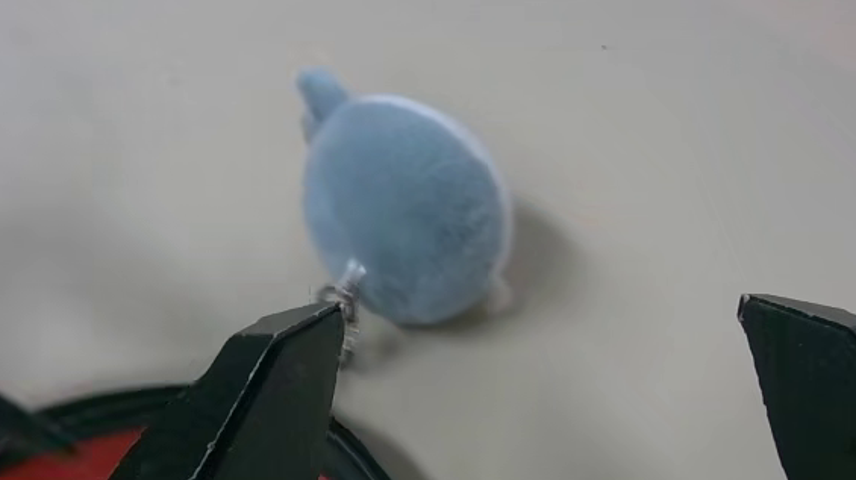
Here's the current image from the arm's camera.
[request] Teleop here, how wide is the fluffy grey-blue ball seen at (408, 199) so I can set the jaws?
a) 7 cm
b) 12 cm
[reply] a
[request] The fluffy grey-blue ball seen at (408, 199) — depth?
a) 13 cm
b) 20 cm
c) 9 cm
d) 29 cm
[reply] b
